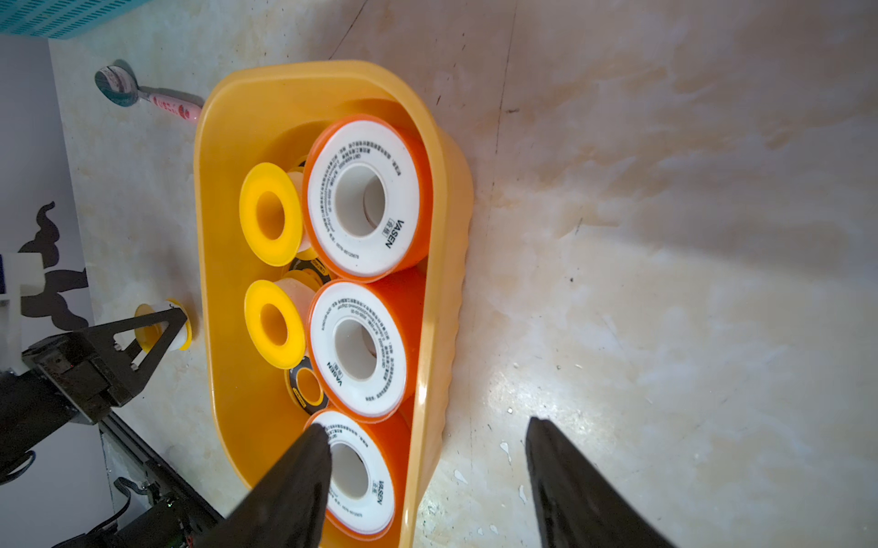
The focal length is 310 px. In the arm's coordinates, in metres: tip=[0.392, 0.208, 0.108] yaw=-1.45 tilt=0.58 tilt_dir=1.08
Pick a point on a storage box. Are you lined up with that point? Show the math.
Storage box: at (209, 247)
Where the gripper would land: (509, 339)
Offset right in the picture ≈ -0.175 m
Offset up in the picture ≈ 0.046 m
Picture right, in the arm's axes = (cos(yaw), sin(yaw)) = (cos(-1.45), sin(-1.45)) = (0.121, -0.993)
Picture up, in the arm's axes = (-sin(yaw), cos(yaw)) = (0.993, 0.121)
Move = offset right * picture right + offset up * picture up = -0.175 * (0.121, -0.993) + 0.046 * (0.993, 0.121) = (0.025, 0.179) m
Target = tip + move = (0.392, 0.208) + (0.025, 0.179) = (0.417, 0.387) m
Length of the move = sqrt(0.025^2 + 0.179^2) = 0.181 m
Lined up (within 0.02 m)? 0.181 >= 0.02, so no
